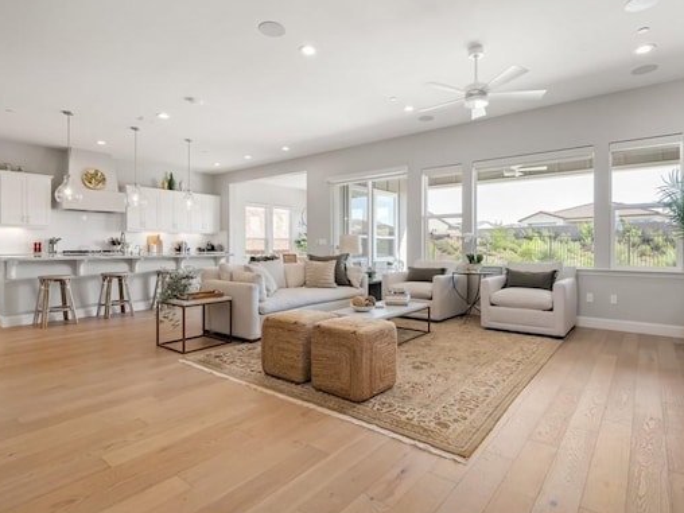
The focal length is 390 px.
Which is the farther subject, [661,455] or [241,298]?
[241,298]

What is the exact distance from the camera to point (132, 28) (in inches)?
131

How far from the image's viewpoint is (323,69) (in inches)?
158

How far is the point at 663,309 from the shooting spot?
4.13 metres

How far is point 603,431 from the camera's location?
6.82ft

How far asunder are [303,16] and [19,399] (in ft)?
11.2

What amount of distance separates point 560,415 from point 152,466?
2260mm

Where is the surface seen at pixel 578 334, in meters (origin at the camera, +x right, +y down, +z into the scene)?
(2.72, 0.90, 4.28)

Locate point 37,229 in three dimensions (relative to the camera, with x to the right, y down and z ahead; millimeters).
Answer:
(-5452, -489, 7475)

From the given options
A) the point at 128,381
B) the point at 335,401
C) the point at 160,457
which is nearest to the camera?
the point at 160,457

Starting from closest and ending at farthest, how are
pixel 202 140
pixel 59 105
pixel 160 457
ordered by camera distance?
pixel 160 457
pixel 59 105
pixel 202 140

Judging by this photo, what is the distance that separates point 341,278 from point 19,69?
4.16m

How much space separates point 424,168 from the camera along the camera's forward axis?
6183 millimetres

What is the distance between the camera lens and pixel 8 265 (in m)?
5.46

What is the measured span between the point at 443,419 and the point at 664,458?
3.56 ft

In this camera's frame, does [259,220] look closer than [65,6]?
No

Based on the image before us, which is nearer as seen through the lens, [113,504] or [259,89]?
[113,504]

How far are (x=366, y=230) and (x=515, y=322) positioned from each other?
3.65 m

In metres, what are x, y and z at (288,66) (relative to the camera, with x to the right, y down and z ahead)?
(-0.52, -1.92, 3.97)

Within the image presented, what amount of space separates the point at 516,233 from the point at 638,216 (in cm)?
144

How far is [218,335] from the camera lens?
15.2 ft

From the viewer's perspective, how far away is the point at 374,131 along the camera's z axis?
246 inches

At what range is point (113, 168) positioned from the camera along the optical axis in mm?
8066
